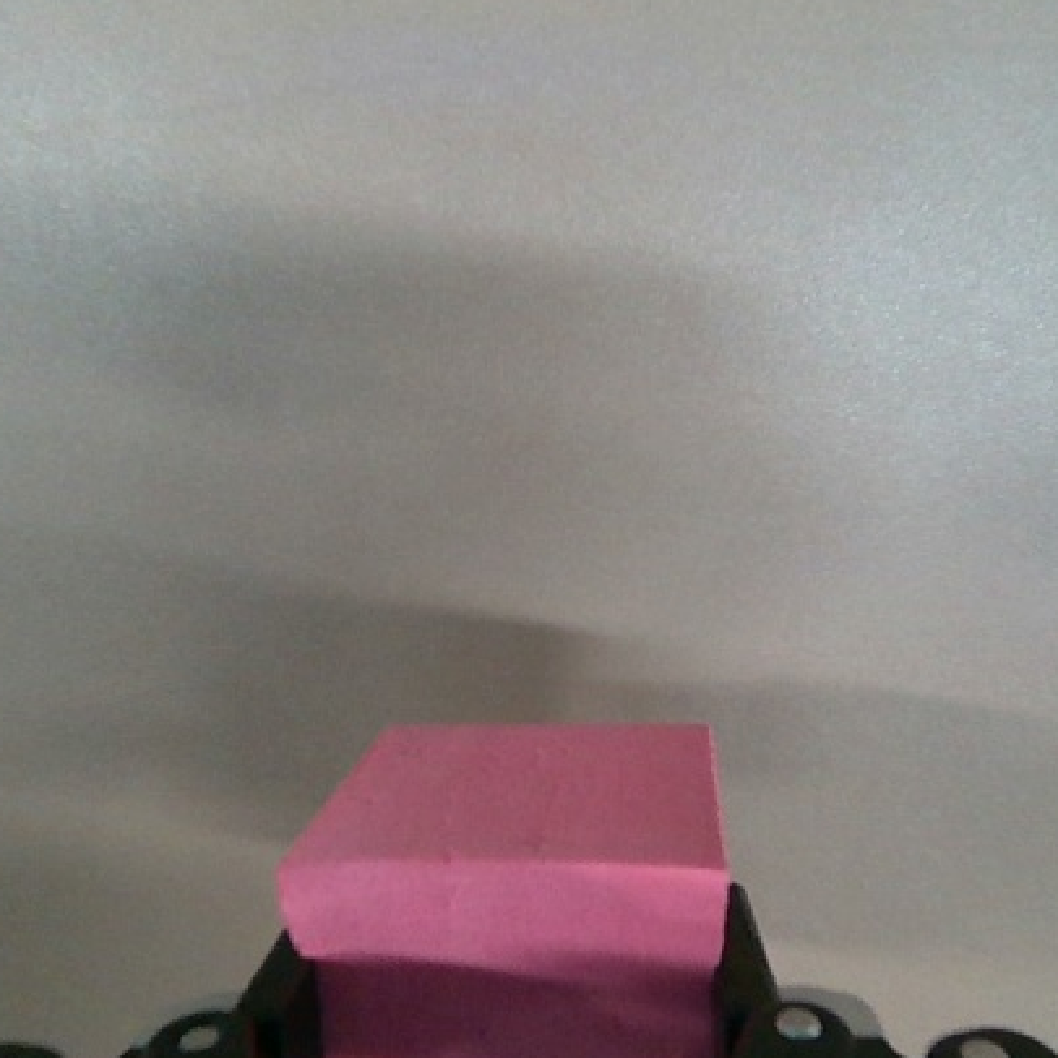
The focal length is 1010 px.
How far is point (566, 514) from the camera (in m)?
0.232
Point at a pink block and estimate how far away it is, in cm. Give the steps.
Position in the image: (501, 895)
Endpoints: (300, 953), (717, 953)
Apparent size = 717 − 300 = 417 px
Physical size ≈ 5.5 cm
Distance = focal length × physical size ÷ apparent size = 1010 × 5.5 ÷ 417 = 13.3 cm
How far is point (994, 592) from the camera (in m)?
0.229
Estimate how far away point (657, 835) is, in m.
0.134
